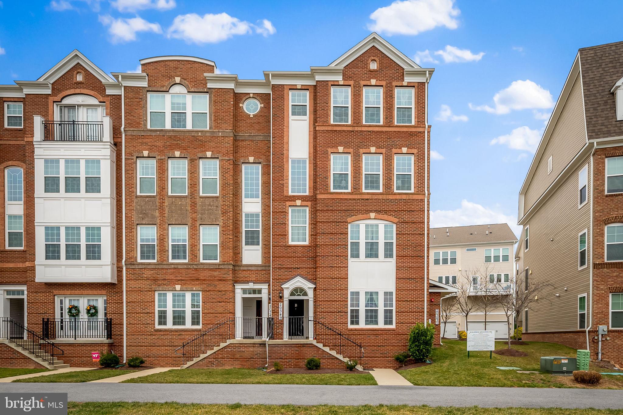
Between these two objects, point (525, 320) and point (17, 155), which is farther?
point (525, 320)

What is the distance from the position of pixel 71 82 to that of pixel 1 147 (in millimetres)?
4765

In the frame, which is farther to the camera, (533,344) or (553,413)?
(533,344)

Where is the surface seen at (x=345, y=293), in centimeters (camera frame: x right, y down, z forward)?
(156, 400, 2495)

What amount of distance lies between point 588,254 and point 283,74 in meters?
16.2

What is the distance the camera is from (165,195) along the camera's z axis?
2578 centimetres

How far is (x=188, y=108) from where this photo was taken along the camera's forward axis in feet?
85.4

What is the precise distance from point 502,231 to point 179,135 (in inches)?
1484

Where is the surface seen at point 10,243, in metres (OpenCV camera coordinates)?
(-14.82, 1.77, 26.42)

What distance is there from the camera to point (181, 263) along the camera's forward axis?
25406 millimetres

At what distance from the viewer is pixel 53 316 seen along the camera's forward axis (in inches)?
1005

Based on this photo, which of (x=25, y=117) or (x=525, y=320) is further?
(x=525, y=320)

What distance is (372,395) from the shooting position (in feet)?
51.3

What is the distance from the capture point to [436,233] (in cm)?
5747

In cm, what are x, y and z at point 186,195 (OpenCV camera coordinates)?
(-604, -56, 2581)

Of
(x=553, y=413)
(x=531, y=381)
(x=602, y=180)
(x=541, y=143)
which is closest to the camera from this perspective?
(x=553, y=413)

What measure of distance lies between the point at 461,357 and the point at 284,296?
8.30m

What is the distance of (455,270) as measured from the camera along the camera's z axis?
53219mm

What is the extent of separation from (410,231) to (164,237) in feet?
38.4

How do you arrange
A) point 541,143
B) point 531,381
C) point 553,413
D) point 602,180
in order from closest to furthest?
point 553,413 < point 531,381 < point 602,180 < point 541,143

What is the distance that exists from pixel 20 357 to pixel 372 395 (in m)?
16.5

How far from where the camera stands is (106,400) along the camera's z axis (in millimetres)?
14422

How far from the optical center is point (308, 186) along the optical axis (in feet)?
85.0
